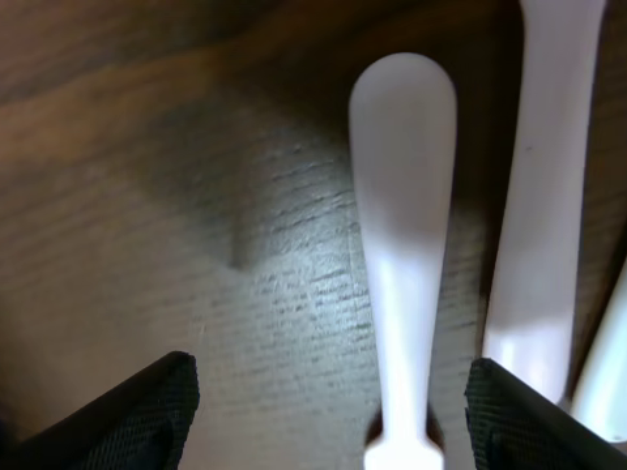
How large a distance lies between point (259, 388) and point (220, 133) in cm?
8.0

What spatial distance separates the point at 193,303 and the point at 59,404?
0.073m

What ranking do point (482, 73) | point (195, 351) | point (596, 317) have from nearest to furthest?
point (482, 73) < point (596, 317) < point (195, 351)

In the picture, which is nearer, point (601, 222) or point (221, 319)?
point (601, 222)

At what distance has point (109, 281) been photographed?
0.125m

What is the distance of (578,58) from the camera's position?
3.27 inches

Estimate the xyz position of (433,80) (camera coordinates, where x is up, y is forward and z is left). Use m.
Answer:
(0.032, 0.087, -0.025)

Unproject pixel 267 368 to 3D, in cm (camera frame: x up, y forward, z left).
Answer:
(-4.1, 13.1, 1.4)

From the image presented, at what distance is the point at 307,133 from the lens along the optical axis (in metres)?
0.098

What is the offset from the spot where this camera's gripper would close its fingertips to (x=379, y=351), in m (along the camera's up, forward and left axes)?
(0.001, 0.024, -0.015)

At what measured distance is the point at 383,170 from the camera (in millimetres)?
95

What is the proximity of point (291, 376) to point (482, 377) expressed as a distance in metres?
0.062

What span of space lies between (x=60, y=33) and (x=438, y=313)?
0.374ft

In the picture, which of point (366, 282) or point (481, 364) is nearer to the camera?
point (481, 364)

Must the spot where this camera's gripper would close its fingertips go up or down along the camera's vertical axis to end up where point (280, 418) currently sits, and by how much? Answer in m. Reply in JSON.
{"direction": "down", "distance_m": 0.026}

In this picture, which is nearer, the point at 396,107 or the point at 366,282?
the point at 396,107

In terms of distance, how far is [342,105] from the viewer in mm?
94

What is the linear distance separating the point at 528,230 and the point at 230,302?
8.1cm

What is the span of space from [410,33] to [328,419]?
114 mm

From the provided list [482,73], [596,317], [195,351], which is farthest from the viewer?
[195,351]

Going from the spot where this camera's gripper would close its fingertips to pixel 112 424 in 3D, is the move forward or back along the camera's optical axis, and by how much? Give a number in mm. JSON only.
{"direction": "back", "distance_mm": 28}

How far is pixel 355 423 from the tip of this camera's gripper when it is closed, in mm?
50

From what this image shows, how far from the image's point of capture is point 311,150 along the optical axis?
10.0 centimetres

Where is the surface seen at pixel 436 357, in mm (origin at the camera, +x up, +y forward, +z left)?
(-35, 120, -35)

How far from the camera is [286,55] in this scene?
0.300 feet

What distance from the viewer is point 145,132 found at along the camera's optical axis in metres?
0.104

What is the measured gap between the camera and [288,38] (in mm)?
90
